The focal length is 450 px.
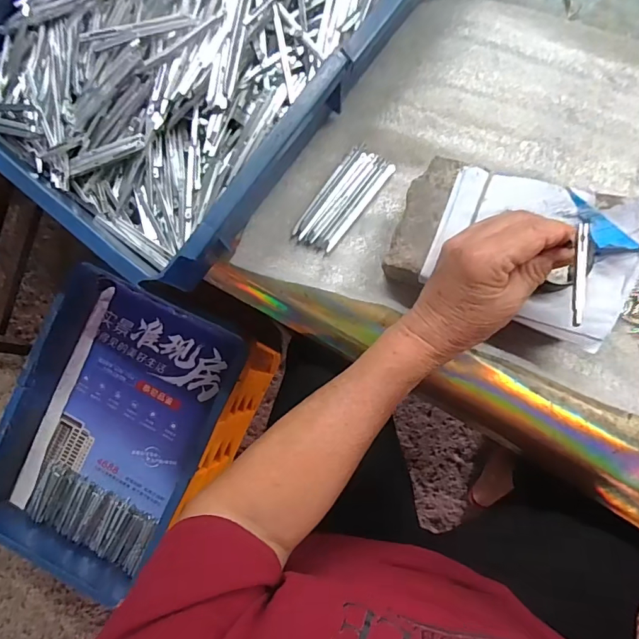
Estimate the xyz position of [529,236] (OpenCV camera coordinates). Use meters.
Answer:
(0.120, -0.044, 0.290)

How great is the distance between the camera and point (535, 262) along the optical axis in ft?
1.012

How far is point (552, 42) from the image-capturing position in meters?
0.408

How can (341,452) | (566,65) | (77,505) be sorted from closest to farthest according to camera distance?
(341,452) < (566,65) < (77,505)

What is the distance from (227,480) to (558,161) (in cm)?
35.3

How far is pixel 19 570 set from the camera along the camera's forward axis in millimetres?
818

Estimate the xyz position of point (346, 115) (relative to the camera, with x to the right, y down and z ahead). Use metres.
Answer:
(0.019, -0.166, 0.417)

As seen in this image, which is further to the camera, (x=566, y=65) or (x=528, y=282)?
(x=566, y=65)

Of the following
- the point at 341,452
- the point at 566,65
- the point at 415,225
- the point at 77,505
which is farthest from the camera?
the point at 77,505

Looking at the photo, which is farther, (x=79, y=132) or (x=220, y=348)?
(x=220, y=348)

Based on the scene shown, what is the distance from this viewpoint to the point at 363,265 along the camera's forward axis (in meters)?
0.399

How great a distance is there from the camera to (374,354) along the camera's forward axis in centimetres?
32.3

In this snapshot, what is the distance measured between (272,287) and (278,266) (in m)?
0.025

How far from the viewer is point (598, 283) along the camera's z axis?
0.351 metres

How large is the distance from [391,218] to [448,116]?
0.088 m

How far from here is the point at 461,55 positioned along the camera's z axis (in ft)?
1.341

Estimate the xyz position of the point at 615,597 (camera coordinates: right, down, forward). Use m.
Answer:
(0.269, 0.258, 0.409)

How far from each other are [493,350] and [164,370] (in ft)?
1.543

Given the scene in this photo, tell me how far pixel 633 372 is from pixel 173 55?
0.442 metres

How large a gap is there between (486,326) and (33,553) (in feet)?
2.144

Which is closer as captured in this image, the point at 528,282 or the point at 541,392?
the point at 528,282

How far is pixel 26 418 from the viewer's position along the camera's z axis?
1.993 feet

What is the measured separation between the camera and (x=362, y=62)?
0.431 meters
